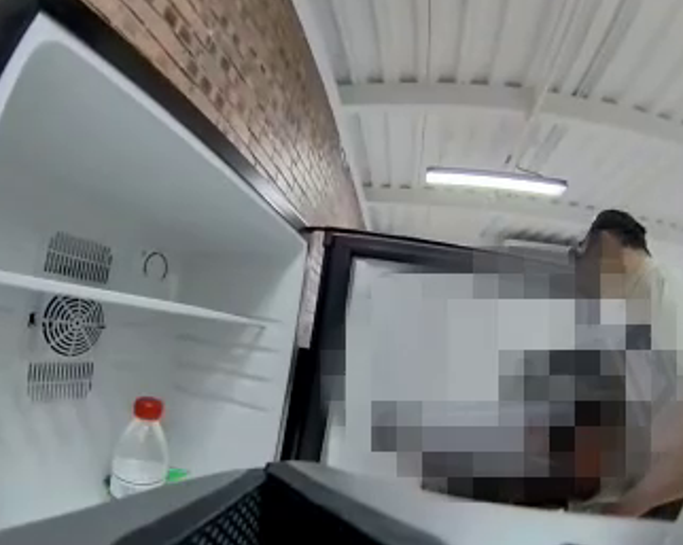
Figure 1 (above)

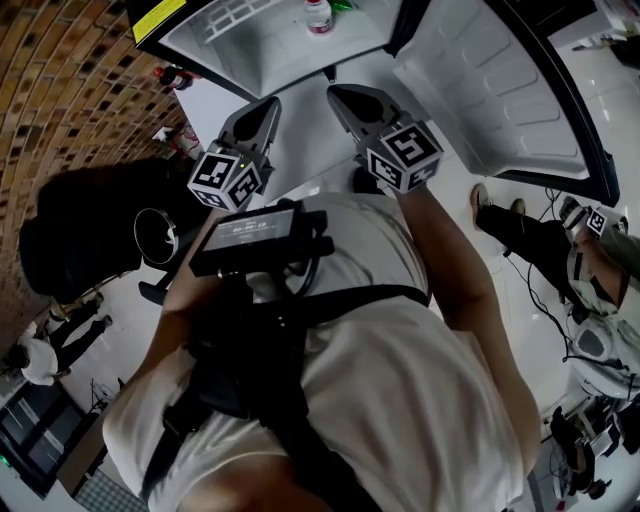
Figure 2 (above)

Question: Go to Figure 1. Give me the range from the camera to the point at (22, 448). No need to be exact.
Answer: 0.20 m

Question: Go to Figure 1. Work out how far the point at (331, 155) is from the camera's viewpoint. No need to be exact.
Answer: 2.08 m

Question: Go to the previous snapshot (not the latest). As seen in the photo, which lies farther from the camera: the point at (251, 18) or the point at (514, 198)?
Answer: the point at (514, 198)

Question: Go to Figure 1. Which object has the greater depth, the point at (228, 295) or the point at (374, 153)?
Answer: the point at (374, 153)

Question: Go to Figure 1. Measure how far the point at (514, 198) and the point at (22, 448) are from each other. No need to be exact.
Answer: 4.06 m

